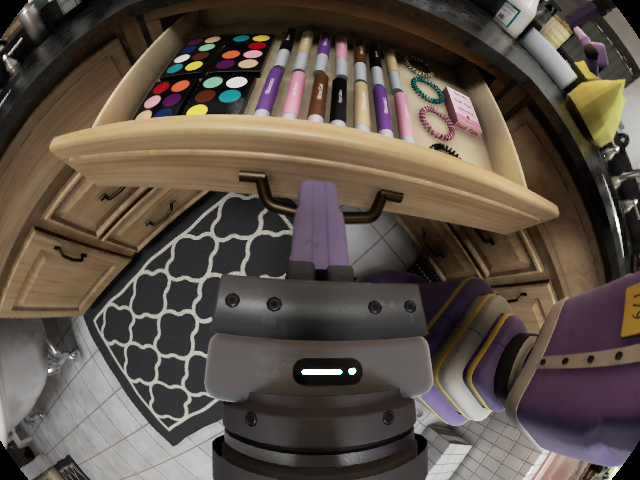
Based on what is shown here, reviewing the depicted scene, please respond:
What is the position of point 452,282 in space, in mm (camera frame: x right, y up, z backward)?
(289, -93, -434)

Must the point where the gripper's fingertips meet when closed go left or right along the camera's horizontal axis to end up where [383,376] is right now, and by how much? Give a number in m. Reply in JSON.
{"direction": "right", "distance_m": 0.020}

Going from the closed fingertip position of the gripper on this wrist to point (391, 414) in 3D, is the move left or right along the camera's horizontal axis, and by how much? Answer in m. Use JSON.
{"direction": "right", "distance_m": 0.018}

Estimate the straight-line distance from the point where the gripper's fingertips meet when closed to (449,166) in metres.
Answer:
0.095

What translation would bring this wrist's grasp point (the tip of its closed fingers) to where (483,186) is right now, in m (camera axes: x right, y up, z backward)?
(0.132, 0.016, -0.019)

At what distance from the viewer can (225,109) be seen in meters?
0.196

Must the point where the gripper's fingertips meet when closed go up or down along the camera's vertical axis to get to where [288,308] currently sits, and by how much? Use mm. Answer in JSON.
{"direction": "down", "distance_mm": 48}

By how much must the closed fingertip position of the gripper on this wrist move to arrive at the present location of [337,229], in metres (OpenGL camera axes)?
(0.009, -0.023, 0.028)

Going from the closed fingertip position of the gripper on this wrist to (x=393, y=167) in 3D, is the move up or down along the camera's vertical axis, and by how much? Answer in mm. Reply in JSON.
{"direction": "up", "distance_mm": 22}

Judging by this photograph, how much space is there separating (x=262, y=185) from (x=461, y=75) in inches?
17.00

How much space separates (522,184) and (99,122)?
19.45 inches

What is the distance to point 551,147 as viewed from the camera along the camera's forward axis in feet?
0.745

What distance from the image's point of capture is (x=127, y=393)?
576mm

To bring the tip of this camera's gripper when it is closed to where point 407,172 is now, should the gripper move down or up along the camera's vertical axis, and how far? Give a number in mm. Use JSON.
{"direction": "up", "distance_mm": 20}

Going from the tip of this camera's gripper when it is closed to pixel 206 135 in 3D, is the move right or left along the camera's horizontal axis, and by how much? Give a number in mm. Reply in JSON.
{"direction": "left", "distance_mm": 69}

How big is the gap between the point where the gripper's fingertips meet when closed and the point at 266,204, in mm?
47

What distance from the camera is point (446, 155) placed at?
13.7cm

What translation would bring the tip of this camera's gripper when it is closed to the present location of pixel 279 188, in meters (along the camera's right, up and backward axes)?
(-0.033, 0.016, -0.059)

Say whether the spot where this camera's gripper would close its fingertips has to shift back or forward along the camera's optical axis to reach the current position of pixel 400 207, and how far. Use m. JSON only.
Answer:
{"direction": "forward", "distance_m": 0.077}

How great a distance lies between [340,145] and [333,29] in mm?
346
